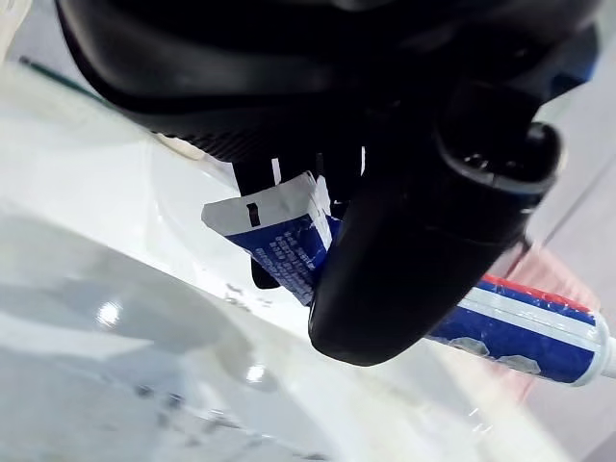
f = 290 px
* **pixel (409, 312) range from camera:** 6.1 cm.
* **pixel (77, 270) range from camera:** 14.2 cm.
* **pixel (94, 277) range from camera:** 14.5 cm.
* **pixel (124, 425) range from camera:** 11.4 cm.
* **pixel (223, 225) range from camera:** 8.9 cm.
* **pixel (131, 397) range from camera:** 11.8 cm.
